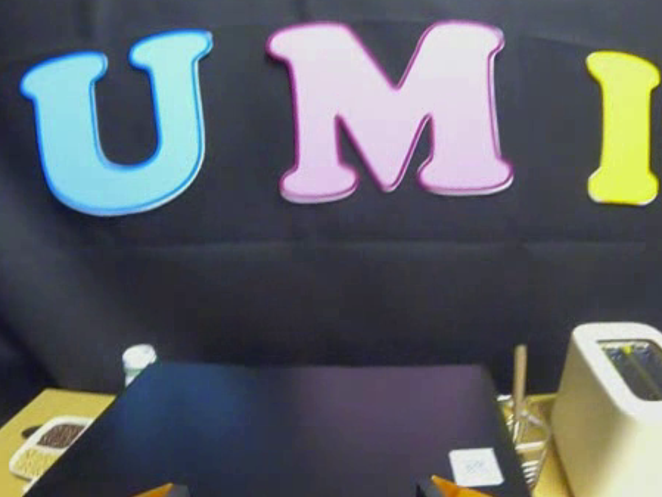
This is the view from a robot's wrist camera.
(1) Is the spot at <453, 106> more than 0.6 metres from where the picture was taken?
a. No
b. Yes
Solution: b
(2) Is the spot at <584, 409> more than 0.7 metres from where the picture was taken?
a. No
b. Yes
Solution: a
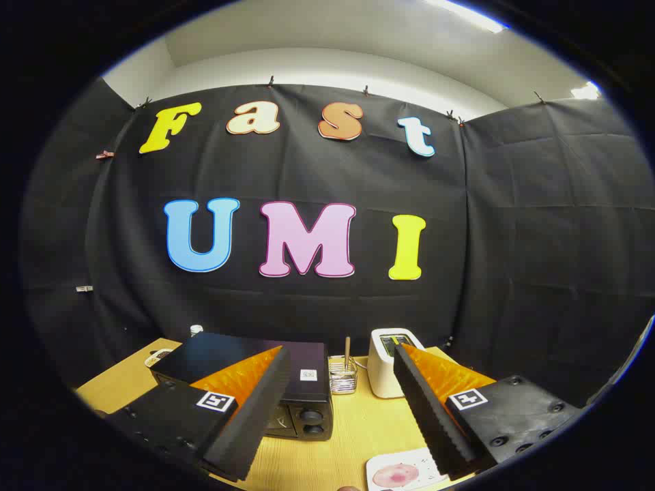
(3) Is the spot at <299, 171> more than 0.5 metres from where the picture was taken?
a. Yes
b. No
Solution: a
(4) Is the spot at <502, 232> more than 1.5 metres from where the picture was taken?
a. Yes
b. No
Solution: b
